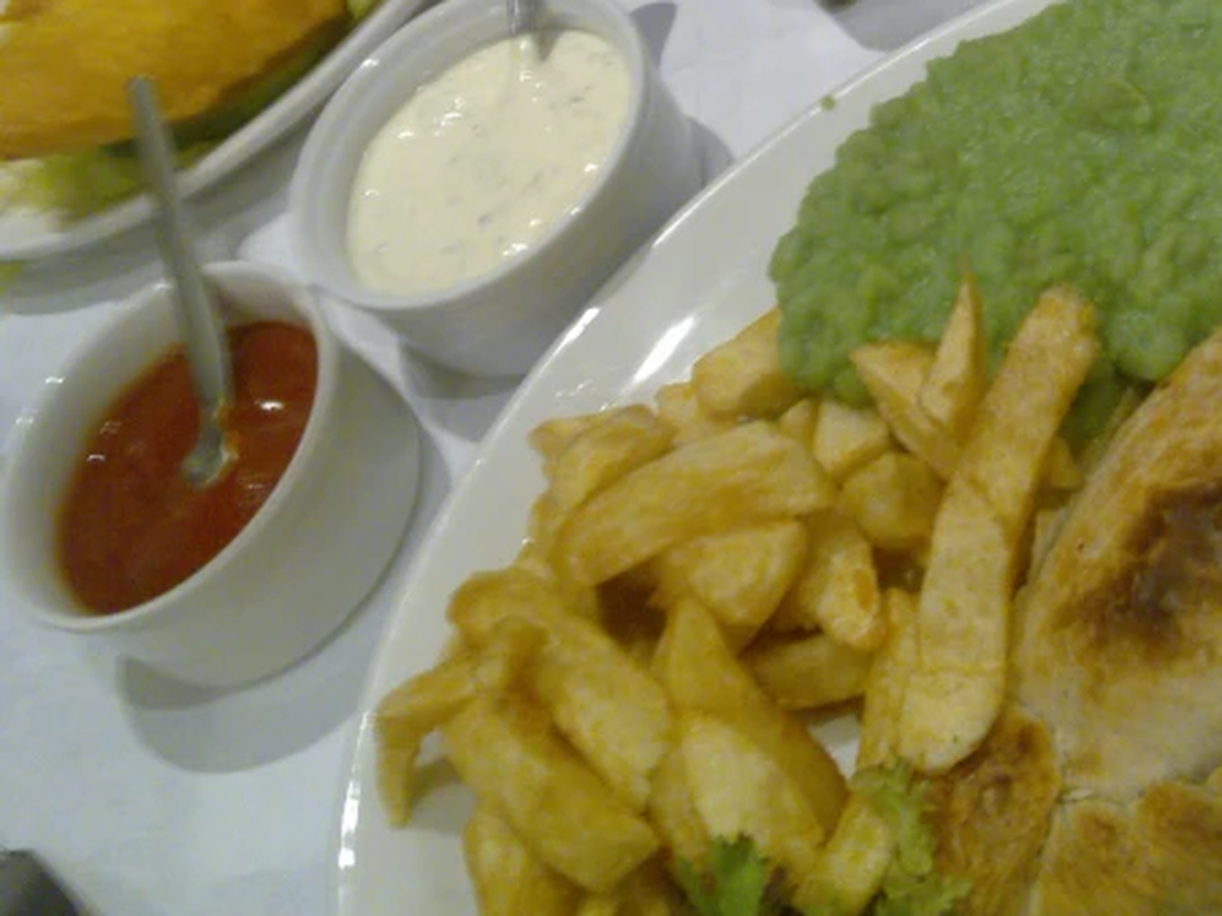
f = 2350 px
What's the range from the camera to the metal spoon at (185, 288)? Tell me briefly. Somewhere near 0.491 m.
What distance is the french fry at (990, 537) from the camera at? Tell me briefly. Close to 0.393 m.
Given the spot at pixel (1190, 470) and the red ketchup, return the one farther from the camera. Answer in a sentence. The red ketchup sits farther back.
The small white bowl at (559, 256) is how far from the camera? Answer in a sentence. It's about 0.476 m away.
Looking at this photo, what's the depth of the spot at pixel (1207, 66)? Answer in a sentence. Its depth is about 0.432 m.
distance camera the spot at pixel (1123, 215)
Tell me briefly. About 0.424 m from the camera.
